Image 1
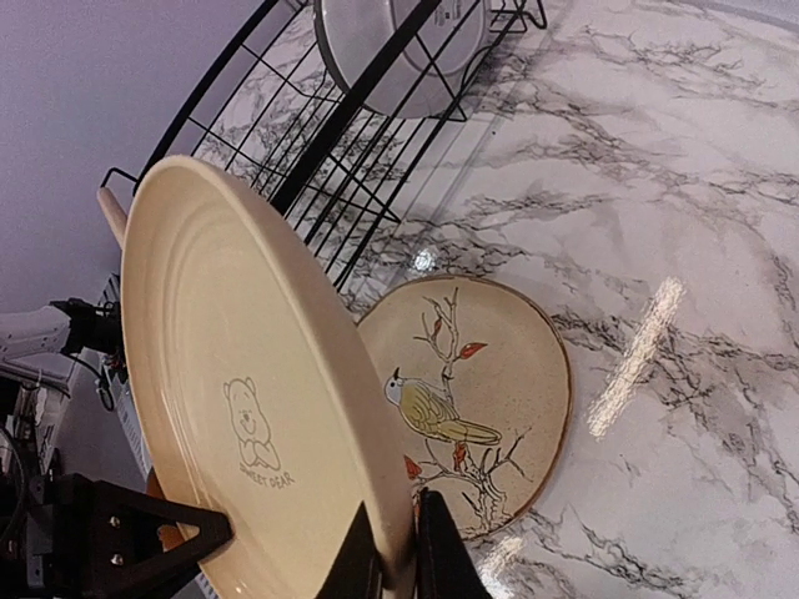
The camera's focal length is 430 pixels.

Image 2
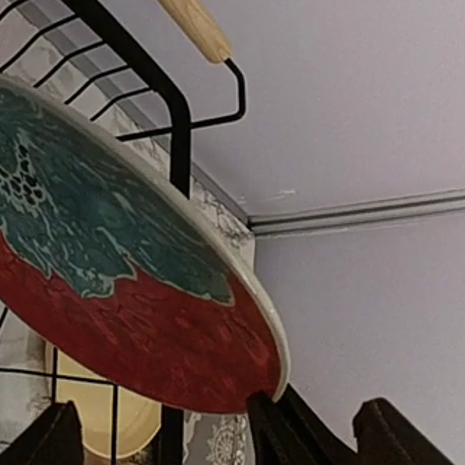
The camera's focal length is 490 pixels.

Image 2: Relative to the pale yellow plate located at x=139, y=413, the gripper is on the right.
